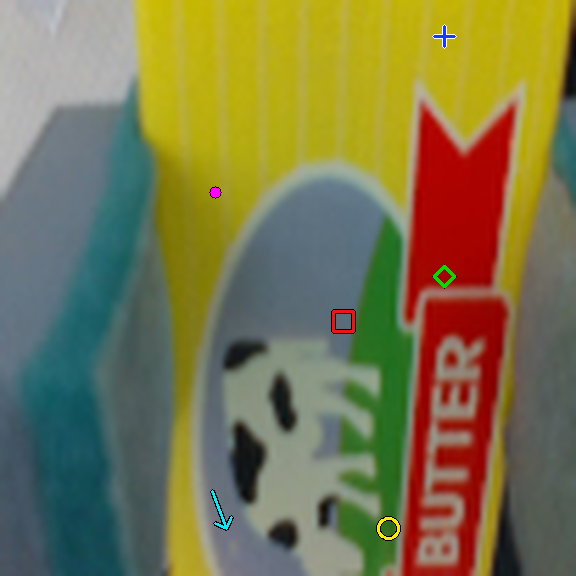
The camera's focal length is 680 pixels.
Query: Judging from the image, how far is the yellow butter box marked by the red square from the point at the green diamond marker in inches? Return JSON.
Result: {"estimate_in": 0.4}
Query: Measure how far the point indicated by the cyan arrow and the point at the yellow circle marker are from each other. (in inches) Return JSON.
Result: {"estimate_in": 0.8}
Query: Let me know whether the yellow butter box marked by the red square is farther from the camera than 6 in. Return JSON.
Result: {"estimate": false}
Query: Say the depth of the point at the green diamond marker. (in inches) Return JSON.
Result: {"estimate_in": 2.9}
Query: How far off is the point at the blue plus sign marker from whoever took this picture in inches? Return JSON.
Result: {"estimate_in": 2.6}
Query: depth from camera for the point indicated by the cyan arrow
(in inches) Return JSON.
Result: {"estimate_in": 3.2}
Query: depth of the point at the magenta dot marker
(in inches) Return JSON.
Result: {"estimate_in": 2.7}
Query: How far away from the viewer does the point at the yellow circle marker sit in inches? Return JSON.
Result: {"estimate_in": 3.3}
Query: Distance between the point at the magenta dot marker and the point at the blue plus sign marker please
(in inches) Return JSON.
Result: {"estimate_in": 1.0}
